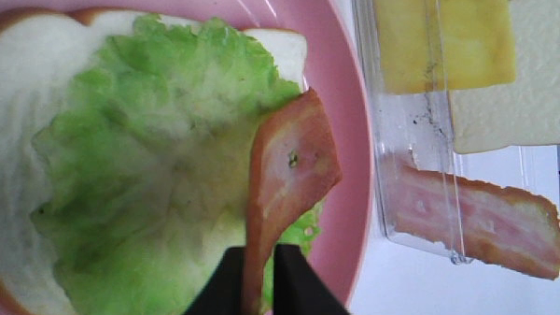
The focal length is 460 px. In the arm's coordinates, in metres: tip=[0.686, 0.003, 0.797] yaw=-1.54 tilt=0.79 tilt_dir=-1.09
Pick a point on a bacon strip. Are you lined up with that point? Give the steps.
Bacon strip: at (511, 231)
Where the gripper would land if lowered vertically: (170, 247)
Error right in the image ≈ 0.166 m
Error up in the image ≈ -0.008 m, after correcting for the viewing angle (in raw pixels, the point is above the landing spot)
Image right, in the arm's axes = (cos(yaw), sin(yaw)) = (cos(-1.54), sin(-1.54)) = (0.031, -1.000)
Image up, in the arm's axes = (-sin(yaw), cos(yaw)) = (1.000, 0.031)
Move = error right × image right + error up × image up = 0.166 × (0.031, -1.000) + (-0.008) × (1.000, 0.031) = (-0.003, -0.166) m
Target = tip + move = (0.686, 0.003) + (-0.003, -0.166) = (0.683, -0.163) m
Distance to move = √((-0.003)² + (-0.166)²) = 0.166 m
Lined up (within 0.02 m)? 0.166 ≥ 0.02, so no
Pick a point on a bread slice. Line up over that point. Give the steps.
Bread slice: at (21, 58)
Where the gripper would land if lowered vertically: (170, 247)
Error right in the image ≈ -0.042 m
Error up in the image ≈ 0.057 m
Image right, in the arm's axes = (cos(yaw), sin(yaw)) = (cos(-1.54), sin(-1.54)) = (0.031, -1.000)
Image up, in the arm's axes = (-sin(yaw), cos(yaw)) = (1.000, 0.031)
Move = error right × image right + error up × image up = -0.042 × (0.031, -1.000) + 0.057 × (1.000, 0.031) = (0.056, 0.044) m
Target = tip + move = (0.686, 0.003) + (0.056, 0.044) = (0.742, 0.047) m
Distance to move = √(0.056² + 0.044²) = 0.071 m
Lined up already (within 0.02 m)? 0.071 ≥ 0.02, so no
